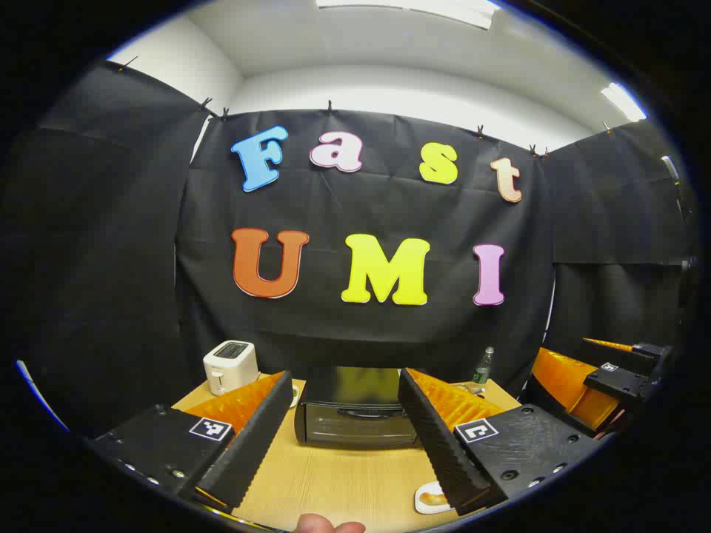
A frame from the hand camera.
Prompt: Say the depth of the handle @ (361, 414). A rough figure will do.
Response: Looks like 0.36 metres.

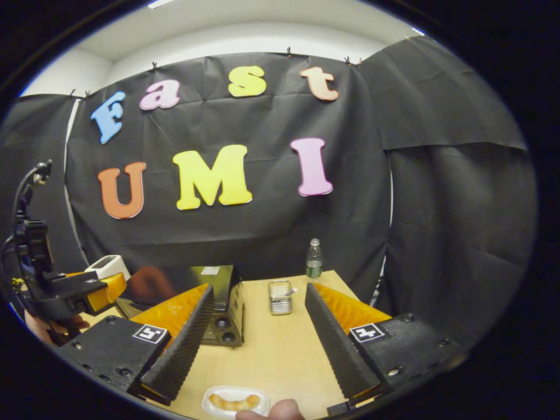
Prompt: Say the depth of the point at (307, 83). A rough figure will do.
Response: Looks like 0.79 metres.

